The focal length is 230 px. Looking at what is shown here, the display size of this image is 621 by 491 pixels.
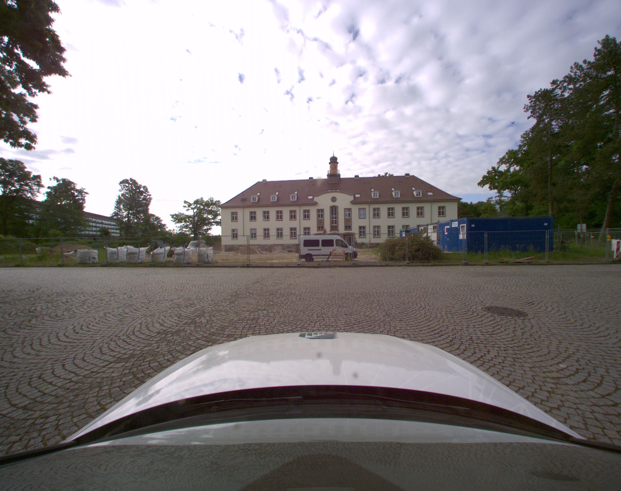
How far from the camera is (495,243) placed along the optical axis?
17.2 metres

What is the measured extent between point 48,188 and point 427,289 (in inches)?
4052

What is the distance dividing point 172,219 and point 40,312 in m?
83.3

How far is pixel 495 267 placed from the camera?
12446mm

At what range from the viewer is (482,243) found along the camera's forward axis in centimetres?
1740

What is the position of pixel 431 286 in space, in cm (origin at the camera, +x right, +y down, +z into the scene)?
(380, 136, 759)

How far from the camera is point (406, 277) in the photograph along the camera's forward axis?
9.39 m

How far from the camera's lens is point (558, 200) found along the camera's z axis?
33.9 metres

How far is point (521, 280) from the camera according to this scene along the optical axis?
8.51 meters

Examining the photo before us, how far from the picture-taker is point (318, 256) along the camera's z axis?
69.1 ft

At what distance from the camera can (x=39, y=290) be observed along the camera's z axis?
27.1 ft

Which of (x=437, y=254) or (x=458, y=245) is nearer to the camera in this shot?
(x=437, y=254)

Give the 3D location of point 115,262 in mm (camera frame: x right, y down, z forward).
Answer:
(-15017, 1371, 17519)

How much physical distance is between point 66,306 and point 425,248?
16.9 meters

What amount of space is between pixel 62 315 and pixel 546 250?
25.6 m

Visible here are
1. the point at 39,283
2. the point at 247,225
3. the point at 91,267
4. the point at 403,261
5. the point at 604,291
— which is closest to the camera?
the point at 604,291

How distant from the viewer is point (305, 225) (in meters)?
49.8

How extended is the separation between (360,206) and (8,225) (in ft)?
311

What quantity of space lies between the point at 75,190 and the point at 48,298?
302 feet

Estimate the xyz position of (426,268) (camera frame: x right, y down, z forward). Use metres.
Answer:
(6.15, 1.33, 12.81)

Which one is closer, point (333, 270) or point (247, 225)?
point (333, 270)

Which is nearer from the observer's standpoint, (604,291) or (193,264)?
(604,291)

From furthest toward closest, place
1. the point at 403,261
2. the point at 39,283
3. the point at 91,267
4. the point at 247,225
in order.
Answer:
1. the point at 247,225
2. the point at 91,267
3. the point at 403,261
4. the point at 39,283
